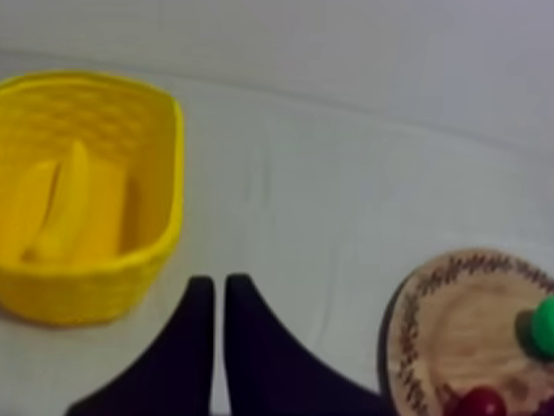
depth of the yellow basket seen at (63, 293) - 343 mm
camera-to-banana seen at (72, 202) distance - 486 mm
the banana seen at (72, 202) ↔ the yellow basket seen at (63, 293) distance - 167 mm
